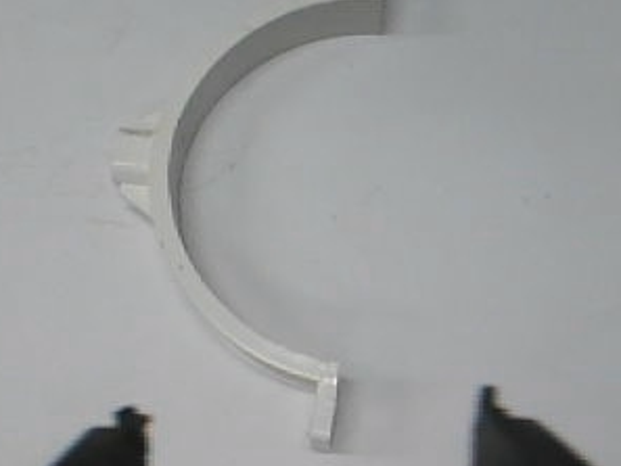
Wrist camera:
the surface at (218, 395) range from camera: 28.8 centimeters
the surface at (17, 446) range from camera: 28.4 centimeters
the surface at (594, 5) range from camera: 32.9 centimeters
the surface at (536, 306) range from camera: 29.5 centimeters
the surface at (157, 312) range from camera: 29.7 centimeters
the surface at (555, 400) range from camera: 28.5 centimeters
